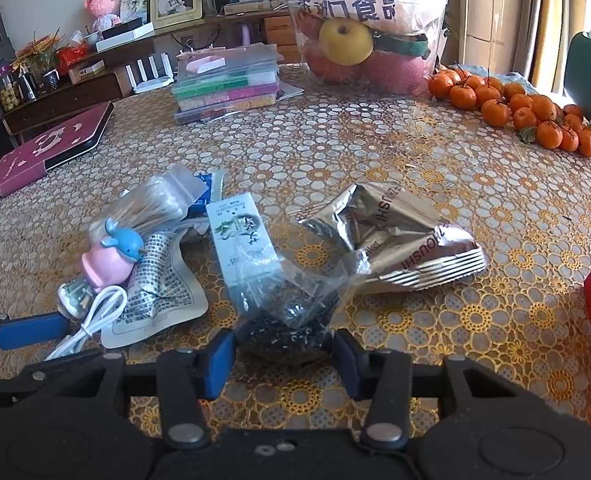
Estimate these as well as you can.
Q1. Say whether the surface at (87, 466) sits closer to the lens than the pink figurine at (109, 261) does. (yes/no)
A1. yes

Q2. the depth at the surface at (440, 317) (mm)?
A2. The depth is 173mm.

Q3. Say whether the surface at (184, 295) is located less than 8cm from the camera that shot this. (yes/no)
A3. no

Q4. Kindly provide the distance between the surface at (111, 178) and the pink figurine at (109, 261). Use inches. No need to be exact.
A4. Approximately 7in.

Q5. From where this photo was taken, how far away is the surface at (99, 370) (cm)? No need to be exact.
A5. The camera is 7cm from the surface at (99, 370).

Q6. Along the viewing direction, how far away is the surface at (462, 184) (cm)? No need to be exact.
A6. Estimated at 26cm.

